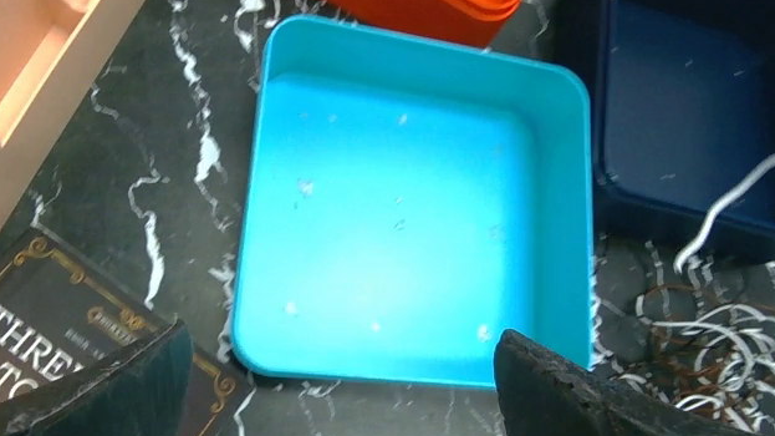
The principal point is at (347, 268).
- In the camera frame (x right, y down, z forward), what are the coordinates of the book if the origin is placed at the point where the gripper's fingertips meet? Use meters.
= (-0.149, 0.008, 0.121)
